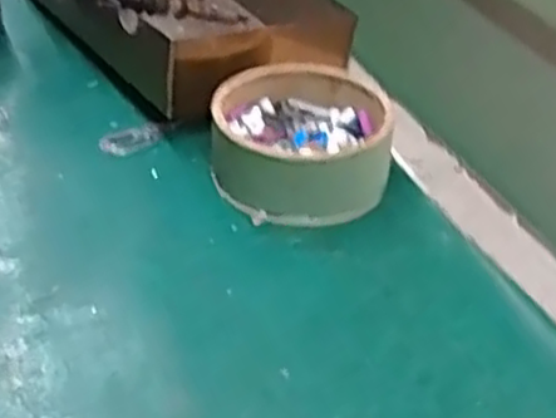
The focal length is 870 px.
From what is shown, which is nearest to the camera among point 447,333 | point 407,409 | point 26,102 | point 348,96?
point 407,409

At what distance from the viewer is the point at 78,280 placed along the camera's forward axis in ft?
1.689

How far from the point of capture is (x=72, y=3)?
0.719 m

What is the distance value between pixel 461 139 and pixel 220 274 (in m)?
0.676

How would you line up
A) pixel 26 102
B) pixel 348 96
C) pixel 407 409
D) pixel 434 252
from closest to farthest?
pixel 407 409
pixel 434 252
pixel 348 96
pixel 26 102

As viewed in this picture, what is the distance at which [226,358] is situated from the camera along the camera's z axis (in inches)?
18.47

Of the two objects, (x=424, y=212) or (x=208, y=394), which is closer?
(x=208, y=394)

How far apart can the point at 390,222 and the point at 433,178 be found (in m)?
0.060

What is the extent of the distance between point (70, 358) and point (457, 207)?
27.4 cm

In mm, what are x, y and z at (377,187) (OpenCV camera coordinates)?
(67, -14, 589)

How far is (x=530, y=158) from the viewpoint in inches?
40.04

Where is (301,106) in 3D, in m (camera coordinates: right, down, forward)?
(0.017, -0.074, 0.631)

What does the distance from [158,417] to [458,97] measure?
77.7 cm

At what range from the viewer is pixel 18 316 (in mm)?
489

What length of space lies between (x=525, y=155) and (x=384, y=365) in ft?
2.033

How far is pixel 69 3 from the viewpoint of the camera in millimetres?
718

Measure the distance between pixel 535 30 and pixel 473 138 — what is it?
0.284 meters

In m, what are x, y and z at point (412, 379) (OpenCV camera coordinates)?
(0.072, 0.091, 0.461)

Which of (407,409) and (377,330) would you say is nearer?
(407,409)

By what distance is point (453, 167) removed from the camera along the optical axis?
62.7cm

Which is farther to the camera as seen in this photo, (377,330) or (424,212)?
(424,212)

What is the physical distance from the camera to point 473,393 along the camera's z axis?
451 mm

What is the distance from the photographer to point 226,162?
58.9cm
